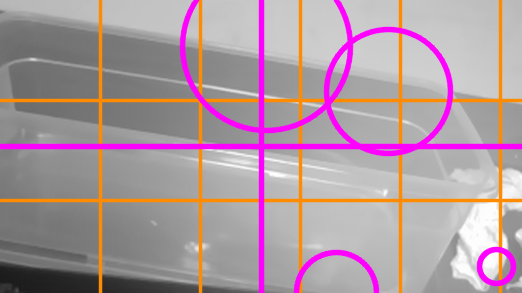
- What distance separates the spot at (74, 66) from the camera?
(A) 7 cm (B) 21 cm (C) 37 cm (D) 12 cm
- (C) 37 cm
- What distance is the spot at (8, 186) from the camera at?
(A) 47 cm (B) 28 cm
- (B) 28 cm
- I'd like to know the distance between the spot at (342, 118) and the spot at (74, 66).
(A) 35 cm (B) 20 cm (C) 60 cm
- (B) 20 cm
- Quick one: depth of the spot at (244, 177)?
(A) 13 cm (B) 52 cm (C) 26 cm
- (C) 26 cm
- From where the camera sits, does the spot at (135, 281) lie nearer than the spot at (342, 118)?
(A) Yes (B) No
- (A) Yes
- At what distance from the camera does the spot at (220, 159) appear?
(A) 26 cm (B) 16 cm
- (A) 26 cm
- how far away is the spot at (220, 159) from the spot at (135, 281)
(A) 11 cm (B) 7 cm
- (B) 7 cm
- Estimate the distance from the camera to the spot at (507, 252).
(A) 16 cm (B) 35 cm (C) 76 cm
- (B) 35 cm
